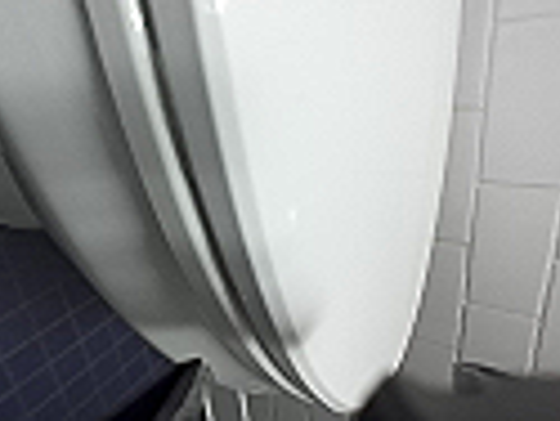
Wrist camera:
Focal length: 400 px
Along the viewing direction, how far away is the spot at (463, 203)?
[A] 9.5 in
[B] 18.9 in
B
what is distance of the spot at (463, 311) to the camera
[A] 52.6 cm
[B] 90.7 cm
A
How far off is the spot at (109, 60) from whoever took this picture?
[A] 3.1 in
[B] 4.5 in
B
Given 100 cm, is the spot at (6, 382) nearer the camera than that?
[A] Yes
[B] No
A
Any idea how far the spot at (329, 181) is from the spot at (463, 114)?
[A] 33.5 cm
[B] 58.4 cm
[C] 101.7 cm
A
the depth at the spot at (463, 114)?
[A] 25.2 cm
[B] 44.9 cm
B
